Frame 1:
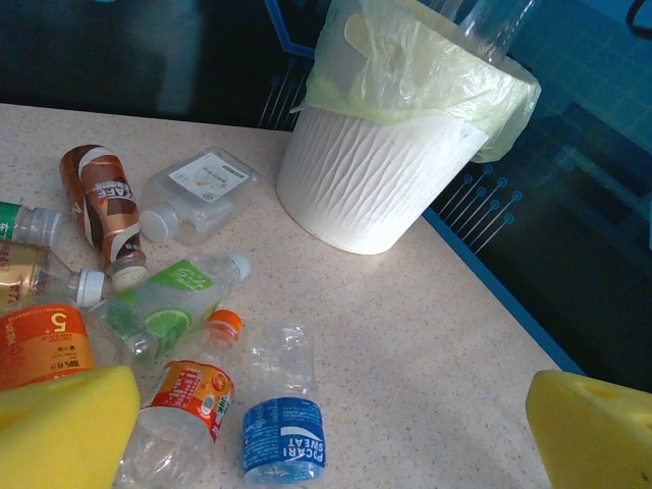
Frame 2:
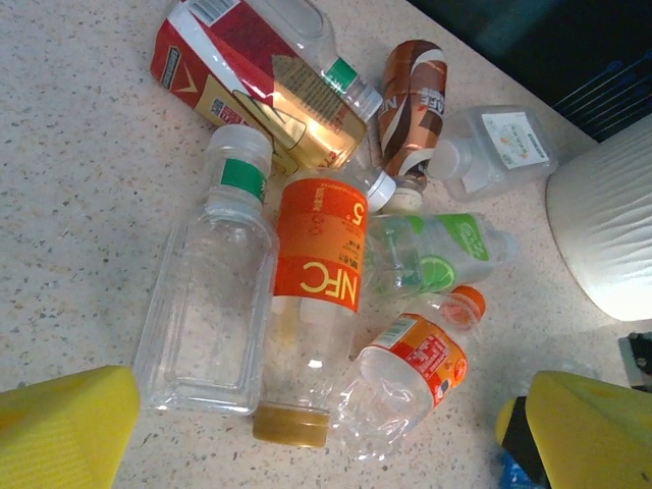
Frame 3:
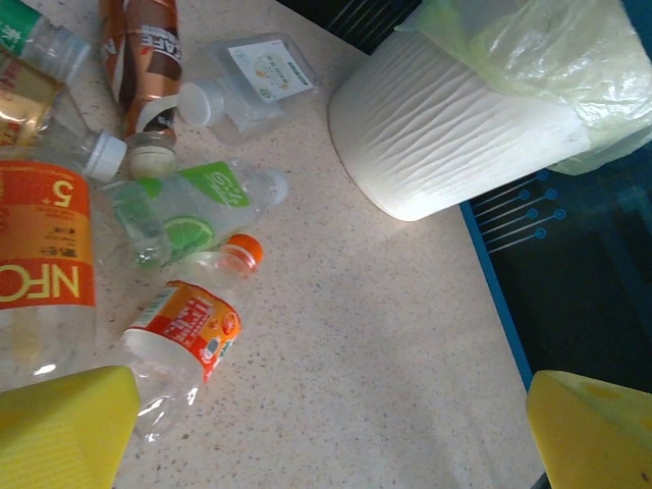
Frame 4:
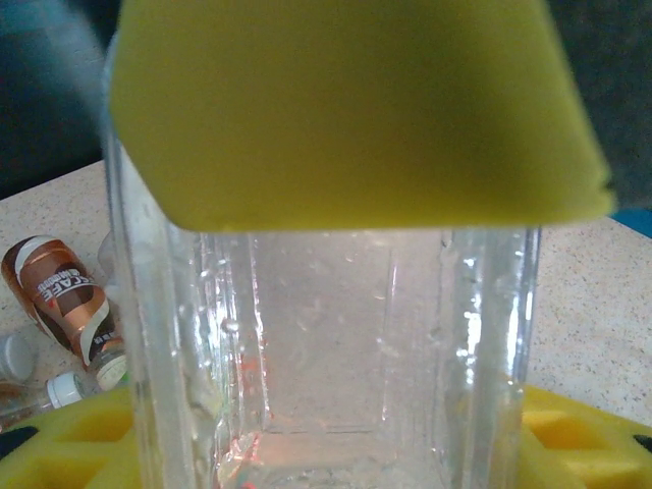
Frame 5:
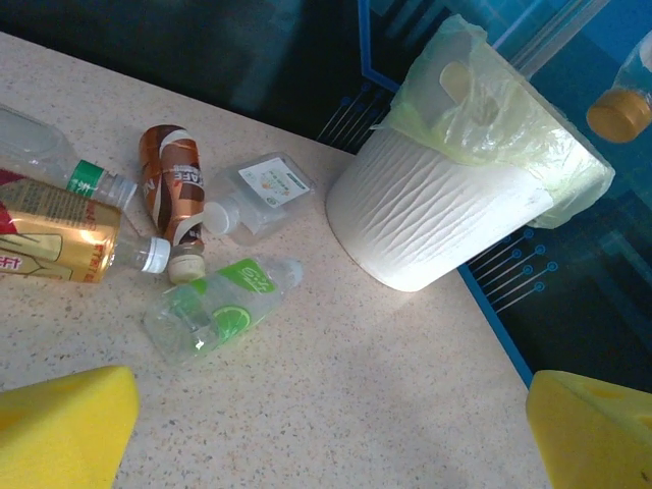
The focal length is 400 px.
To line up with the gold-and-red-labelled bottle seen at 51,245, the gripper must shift left.
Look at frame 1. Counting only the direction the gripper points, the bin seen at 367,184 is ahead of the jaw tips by 0.409 meters.
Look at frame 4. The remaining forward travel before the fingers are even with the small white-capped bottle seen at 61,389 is 0.136 meters.
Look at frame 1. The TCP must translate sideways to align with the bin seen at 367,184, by 0.043 meters to the right.
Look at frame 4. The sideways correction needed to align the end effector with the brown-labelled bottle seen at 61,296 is 0.227 meters to the left.
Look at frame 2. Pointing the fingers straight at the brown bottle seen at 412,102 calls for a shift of 0.067 meters to the right and 0.028 meters up.
